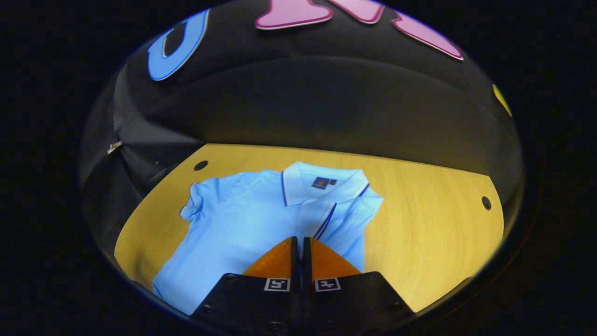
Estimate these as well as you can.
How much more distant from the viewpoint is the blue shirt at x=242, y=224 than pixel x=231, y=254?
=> It's 4.9 cm deeper.
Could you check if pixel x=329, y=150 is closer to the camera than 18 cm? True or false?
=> False.
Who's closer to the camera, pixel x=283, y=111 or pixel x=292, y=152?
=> Going with pixel x=283, y=111.
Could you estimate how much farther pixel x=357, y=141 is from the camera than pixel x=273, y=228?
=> Approximately 10.0 cm.
